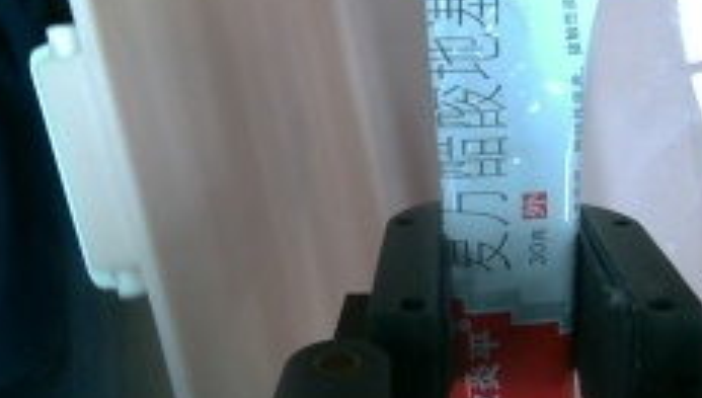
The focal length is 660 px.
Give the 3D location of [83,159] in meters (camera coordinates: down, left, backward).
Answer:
(-0.006, 0.039, -0.106)

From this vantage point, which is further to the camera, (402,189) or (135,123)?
(402,189)

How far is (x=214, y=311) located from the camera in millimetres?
119

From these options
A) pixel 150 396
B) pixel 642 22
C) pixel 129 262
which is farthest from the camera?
pixel 150 396

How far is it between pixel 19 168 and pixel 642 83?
0.806ft

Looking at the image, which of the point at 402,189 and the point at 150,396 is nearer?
the point at 402,189

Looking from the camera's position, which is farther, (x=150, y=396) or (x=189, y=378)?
(x=150, y=396)

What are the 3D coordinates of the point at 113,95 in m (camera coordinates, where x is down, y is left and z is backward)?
(-0.015, 0.034, -0.104)

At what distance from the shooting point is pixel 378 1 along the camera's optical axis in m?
0.219

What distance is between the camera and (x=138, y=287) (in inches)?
4.22

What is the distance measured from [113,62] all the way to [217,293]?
1.65 inches

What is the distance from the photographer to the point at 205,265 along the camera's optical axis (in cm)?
11.9

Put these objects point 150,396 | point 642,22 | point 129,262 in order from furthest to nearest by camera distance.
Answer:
point 150,396 > point 642,22 > point 129,262

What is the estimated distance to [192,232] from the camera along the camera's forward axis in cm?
11.7

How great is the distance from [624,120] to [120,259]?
0.535ft

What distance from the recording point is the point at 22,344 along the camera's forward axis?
0.984 ft

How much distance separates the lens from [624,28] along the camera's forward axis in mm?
203

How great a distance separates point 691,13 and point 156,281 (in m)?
0.179

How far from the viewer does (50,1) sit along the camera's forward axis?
304 millimetres

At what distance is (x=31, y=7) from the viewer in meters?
0.301

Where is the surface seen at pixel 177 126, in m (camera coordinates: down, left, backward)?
(-0.012, 0.029, -0.119)
